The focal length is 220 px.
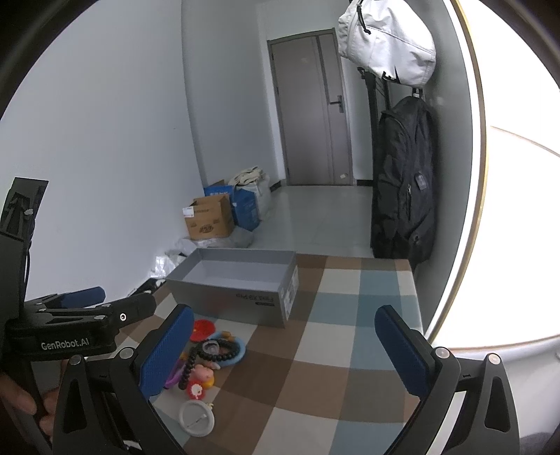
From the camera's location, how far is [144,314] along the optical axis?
12.4 centimetres

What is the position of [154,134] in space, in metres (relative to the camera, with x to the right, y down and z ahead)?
(-0.744, -0.615, 0.945)

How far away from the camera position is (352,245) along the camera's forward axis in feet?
4.060

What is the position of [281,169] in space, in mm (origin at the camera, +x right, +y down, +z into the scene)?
(-57, -921, 2586)

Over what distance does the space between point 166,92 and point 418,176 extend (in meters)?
1.381

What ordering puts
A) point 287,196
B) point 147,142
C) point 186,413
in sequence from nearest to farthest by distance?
1. point 186,413
2. point 147,142
3. point 287,196

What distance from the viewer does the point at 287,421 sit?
0.491 ft

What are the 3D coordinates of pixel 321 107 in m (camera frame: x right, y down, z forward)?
(0.402, -1.527, 2.067)

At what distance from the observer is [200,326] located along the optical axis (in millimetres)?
268

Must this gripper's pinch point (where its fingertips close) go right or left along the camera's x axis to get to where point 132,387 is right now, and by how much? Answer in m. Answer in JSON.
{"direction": "left", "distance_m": 0.049}

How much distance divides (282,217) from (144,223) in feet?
3.519

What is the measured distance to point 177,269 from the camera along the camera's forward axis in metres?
0.309

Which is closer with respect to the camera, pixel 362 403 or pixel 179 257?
pixel 362 403

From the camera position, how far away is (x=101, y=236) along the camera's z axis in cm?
74.8

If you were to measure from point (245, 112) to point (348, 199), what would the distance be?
1.311 metres

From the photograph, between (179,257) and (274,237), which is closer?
(179,257)

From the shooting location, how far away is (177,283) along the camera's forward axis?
27.6 centimetres

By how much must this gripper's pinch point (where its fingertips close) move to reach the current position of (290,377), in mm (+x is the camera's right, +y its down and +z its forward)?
(3, 105, 68)

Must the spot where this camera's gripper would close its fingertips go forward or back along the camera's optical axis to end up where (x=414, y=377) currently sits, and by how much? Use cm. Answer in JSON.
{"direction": "back", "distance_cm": 7.0}

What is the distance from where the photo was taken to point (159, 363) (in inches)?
2.48

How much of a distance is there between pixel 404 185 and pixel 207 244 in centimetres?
105.7

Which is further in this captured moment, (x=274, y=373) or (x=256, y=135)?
(x=256, y=135)

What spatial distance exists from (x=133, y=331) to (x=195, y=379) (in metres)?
0.162

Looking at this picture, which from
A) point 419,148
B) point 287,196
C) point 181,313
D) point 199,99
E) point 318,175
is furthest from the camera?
point 318,175

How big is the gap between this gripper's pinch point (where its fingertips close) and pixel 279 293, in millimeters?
111

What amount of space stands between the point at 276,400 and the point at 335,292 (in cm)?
18.0

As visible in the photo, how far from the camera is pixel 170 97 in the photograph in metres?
0.965
